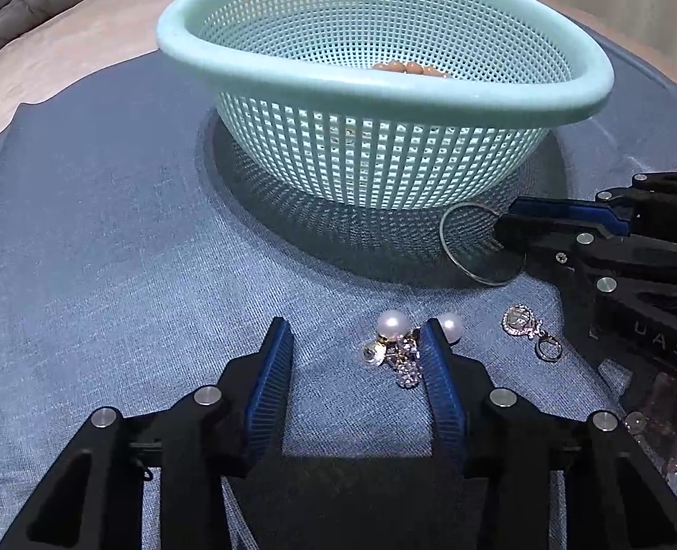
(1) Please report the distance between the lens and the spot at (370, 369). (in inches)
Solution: 5
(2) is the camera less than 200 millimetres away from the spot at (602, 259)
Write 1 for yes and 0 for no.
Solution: 1
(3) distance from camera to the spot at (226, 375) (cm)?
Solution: 9
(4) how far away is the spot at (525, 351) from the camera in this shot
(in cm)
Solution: 12
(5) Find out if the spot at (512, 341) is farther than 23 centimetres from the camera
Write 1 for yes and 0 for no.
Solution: 0
